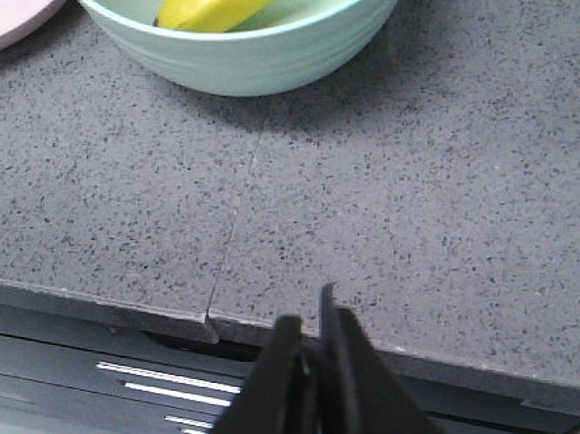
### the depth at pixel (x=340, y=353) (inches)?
3.8in

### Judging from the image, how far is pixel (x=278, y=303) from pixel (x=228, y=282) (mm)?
28mm

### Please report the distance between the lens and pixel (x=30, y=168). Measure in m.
0.371m

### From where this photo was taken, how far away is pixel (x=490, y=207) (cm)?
33.6cm

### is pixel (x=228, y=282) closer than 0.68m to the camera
yes

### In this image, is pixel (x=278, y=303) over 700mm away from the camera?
no

